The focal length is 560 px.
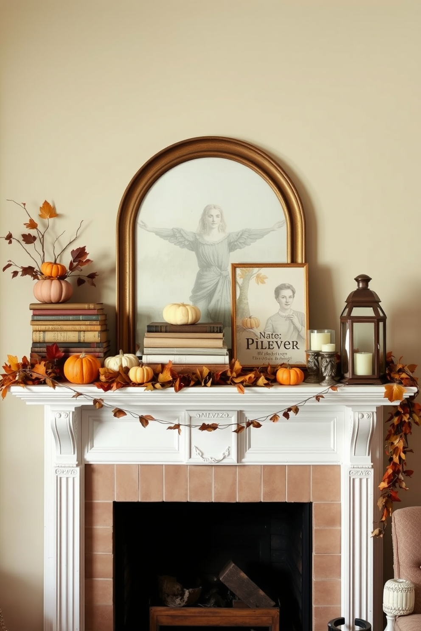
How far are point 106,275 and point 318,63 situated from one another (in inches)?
48.1

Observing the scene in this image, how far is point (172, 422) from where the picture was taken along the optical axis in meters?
2.17

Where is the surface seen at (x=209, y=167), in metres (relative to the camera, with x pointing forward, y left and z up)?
(2.29, 0.01, 0.60)

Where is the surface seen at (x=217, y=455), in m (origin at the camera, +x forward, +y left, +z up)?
(2.17, -0.03, -0.54)

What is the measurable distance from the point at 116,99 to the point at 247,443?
58.6 inches

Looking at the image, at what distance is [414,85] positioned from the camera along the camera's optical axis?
7.54 ft

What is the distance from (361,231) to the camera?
90.6 inches

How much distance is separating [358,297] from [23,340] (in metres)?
1.35

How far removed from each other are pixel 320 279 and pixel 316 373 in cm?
41

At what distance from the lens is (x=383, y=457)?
2.26m

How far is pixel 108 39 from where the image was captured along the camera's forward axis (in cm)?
231

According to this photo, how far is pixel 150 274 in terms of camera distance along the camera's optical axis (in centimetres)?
230

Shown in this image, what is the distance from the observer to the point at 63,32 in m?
2.32

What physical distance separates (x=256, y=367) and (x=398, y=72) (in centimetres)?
134

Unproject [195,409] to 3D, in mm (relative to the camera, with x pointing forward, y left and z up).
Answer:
(2150, 58, -361)

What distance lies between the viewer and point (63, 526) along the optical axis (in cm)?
217

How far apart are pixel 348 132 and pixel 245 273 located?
2.36ft

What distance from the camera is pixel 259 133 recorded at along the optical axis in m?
2.30
